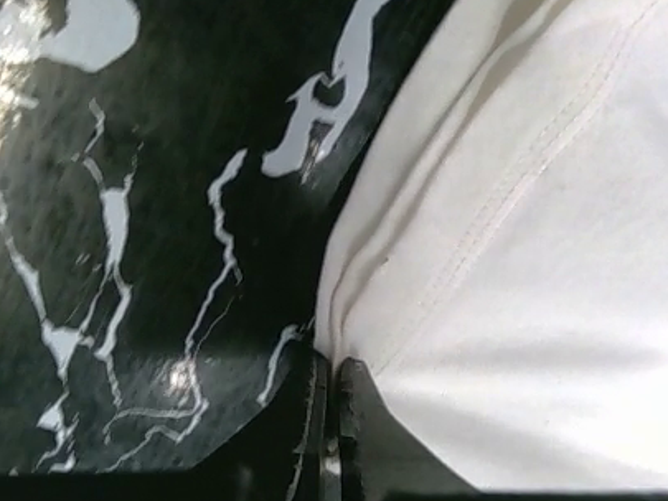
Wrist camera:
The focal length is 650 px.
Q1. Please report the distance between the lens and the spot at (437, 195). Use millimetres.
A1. ~147 millimetres.

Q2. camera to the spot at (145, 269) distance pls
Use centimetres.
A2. ~14.2 centimetres.

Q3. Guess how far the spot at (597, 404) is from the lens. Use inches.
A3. ~7.0 inches.

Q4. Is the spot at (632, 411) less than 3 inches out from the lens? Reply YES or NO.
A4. NO.

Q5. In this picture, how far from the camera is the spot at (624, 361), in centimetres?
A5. ~17.5 centimetres.

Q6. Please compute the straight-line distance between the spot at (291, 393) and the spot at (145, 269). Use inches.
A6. ~1.9 inches.

